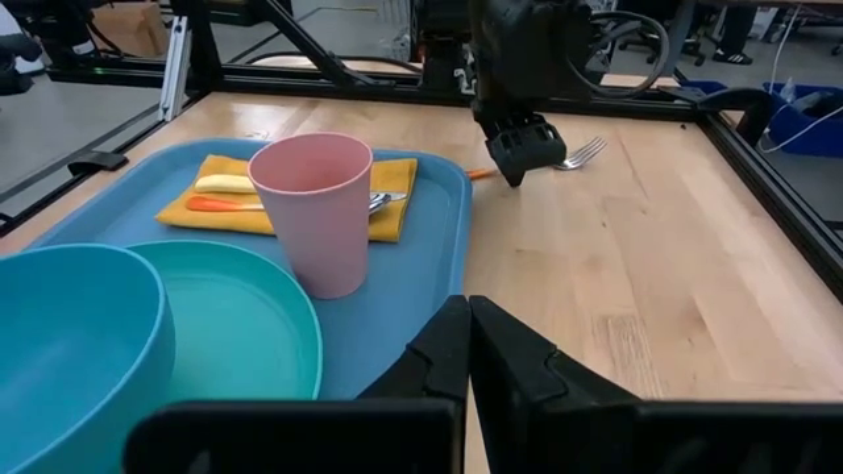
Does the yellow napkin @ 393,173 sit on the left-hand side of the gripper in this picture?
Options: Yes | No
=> Yes
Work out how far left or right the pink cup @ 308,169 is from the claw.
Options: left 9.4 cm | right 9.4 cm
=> left 9.4 cm
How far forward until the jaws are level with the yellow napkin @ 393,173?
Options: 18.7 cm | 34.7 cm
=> 34.7 cm
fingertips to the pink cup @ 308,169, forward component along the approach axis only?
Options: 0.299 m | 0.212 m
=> 0.212 m
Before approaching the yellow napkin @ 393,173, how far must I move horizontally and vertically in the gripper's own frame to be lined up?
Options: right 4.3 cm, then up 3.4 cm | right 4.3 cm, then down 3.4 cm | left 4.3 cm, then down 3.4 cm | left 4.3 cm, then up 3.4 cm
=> left 4.3 cm, then down 3.4 cm
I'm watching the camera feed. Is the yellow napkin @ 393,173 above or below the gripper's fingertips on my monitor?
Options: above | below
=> above
